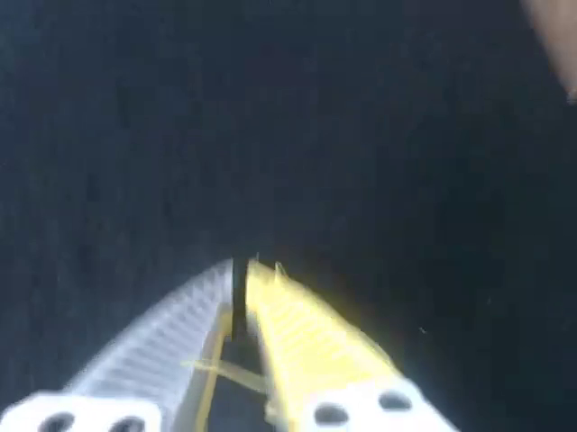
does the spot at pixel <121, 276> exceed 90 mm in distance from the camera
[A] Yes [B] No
A
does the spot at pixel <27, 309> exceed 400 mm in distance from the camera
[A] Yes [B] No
B
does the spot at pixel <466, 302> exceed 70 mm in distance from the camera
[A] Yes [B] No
A
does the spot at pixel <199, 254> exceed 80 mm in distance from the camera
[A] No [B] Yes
B
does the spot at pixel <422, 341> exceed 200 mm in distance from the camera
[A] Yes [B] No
B
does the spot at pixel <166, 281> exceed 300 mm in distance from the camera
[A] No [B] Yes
A
